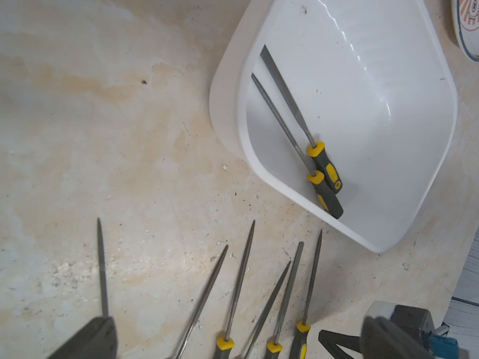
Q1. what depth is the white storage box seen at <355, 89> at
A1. 26.0cm

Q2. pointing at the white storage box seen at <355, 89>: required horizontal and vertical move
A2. right by 12.6cm; up by 3.8cm

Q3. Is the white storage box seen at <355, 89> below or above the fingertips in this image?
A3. above

